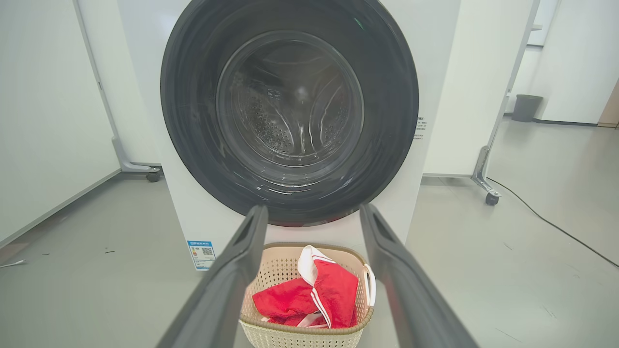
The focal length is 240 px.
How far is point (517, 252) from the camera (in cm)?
67.5
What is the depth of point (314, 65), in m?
0.424
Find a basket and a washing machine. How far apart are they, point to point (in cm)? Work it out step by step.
Basket: pixel (278, 272), depth ≈ 53.1 cm
Washing machine: pixel (315, 93), depth ≈ 45.0 cm
Difference in the image plane ≈ 37.9 cm
Depth difference = 53.1 - 45.0 = 8.1 cm
Straight-line distance = √(difference in the image plane² + depth difference²) = √(37.9² + 8.1²) = 38.8 cm
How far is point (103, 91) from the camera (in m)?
0.881
